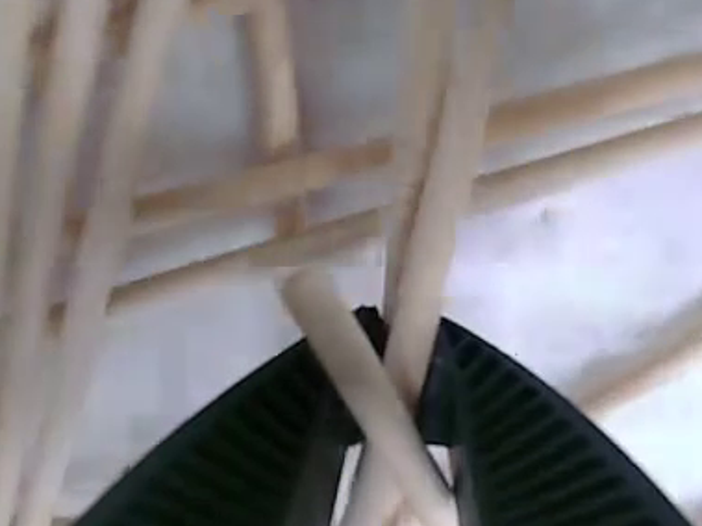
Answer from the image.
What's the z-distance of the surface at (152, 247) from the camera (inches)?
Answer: 5.5in.
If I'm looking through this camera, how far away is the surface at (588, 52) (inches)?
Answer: 4.7in.
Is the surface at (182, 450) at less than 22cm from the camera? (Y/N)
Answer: Y.
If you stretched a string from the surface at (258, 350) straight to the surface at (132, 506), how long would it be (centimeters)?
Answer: 5.2cm.
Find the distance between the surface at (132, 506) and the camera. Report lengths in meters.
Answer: 0.095m.
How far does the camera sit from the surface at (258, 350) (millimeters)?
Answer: 145mm.
